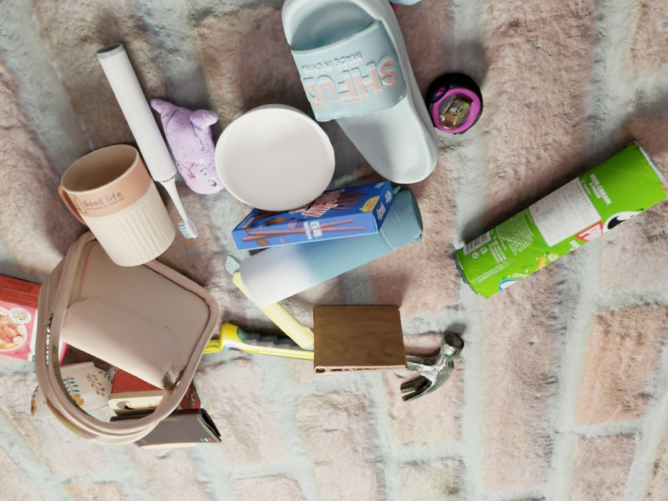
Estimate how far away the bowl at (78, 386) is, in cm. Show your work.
Edge pixels: (31, 396), (111, 385)
Physical span parallel to the image plane ≈ 10.9 cm
Span in the image = √((111 − 31)² + (396 − 385)²) = 81 px
Focal length ≈ 660 px
Depth = focal length × physical span / span in the image = 660 × 10.9 / 81 = 88.8 cm
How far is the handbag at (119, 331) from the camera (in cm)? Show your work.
Edge pixels: (158, 261), (80, 436)
Physical span parallel to the image plane ≈ 21.2 cm
Span in the image = √((158 − 80)² + (436 − 261)²) = 192 px
Depth = focal length × physical span / span in the image = 660 × 21.2 / 192 = 72.9 cm
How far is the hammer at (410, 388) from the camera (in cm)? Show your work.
Edge pixels: (206, 351), (454, 364)
Physical span parallel to the image plane ≈ 33.8 cm
Span in the image = √((454 − 206)² + (364 − 351)²) = 248 px
Depth = focal length × physical span / span in the image = 660 × 33.8 / 248 = 90.0 cm
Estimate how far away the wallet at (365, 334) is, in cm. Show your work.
Edge pixels: (313, 338), (403, 338)
Physical span parallel to the image plane ≈ 11.3 cm
Span in the image = 403 − 313 = 90 px
Depth = focal length × physical span / span in the image = 660 × 11.3 / 90 = 82.9 cm
